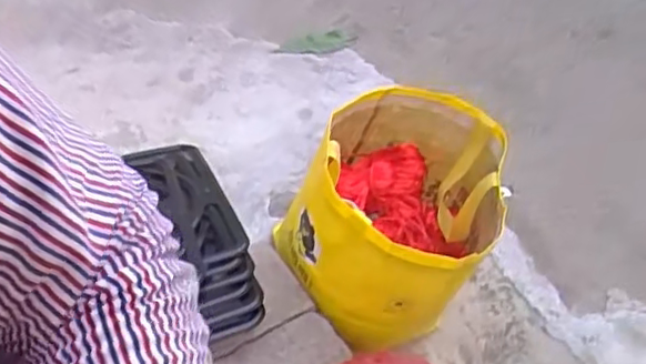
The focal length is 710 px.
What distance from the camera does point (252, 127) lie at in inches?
48.07

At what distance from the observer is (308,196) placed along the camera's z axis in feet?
2.72

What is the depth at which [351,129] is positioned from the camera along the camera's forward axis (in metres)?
0.91

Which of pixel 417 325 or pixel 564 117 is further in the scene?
pixel 564 117

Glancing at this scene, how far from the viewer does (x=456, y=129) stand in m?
0.94

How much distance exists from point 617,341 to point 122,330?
906mm

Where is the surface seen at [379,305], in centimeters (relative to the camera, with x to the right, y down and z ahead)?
(6.5, 14.4, 83.1)

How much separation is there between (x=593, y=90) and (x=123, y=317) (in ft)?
3.79

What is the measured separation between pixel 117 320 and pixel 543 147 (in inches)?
42.77

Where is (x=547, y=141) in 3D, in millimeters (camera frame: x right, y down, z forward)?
(394, -71, 1262)

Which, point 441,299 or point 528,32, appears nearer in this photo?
point 441,299

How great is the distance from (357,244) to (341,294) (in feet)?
0.34

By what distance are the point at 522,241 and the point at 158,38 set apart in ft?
2.51

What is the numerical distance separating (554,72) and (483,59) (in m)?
0.13

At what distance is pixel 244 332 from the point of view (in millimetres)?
818

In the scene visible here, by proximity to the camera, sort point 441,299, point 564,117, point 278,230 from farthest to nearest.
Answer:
point 564,117
point 278,230
point 441,299

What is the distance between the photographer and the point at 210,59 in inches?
52.22

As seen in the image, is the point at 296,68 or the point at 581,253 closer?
the point at 581,253

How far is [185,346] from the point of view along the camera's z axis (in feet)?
0.92

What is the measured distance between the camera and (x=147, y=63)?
136.1 cm

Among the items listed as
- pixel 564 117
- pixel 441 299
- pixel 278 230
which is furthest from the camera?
pixel 564 117

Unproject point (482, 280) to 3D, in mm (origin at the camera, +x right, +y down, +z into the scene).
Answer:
(234, 145, 1056)

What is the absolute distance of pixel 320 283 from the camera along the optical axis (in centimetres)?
85.8
